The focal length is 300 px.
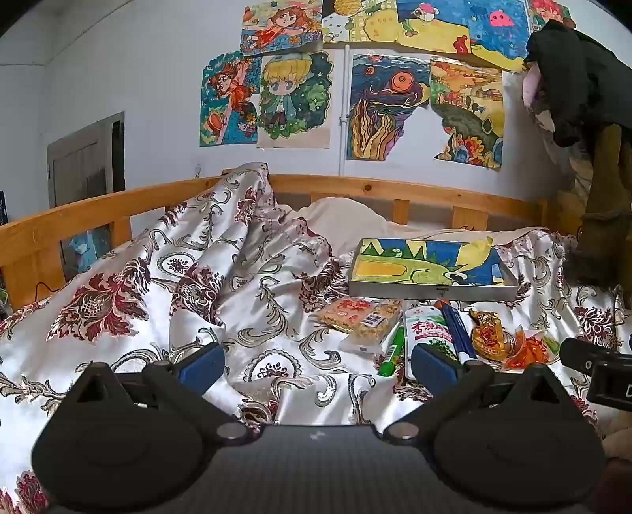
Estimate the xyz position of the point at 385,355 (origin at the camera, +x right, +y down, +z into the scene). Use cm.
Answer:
(9.1, 11.0, 38.1)

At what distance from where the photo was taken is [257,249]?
26.45 inches

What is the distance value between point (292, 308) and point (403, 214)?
547 mm

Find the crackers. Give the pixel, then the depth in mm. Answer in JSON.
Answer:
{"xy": [357, 316], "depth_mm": 449}

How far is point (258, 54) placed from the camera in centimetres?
82.0

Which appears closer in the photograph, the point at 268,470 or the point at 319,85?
the point at 268,470

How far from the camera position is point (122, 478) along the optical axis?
36 mm

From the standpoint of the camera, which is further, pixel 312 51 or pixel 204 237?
pixel 312 51

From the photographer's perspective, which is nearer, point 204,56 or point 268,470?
point 268,470

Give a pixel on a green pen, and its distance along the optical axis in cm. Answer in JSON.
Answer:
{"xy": [392, 349], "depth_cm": 38.3}

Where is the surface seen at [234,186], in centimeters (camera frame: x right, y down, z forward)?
(-21.9, -22.9, 71.5)

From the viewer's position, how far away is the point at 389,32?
2.279ft

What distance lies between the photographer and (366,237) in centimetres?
79.4

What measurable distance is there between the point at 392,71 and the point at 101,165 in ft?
4.358

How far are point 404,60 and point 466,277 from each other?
719mm

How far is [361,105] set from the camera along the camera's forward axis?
828 millimetres

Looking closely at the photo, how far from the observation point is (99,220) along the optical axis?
1.421 feet

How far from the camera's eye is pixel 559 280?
467 millimetres

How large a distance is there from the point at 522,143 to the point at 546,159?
4.37 inches
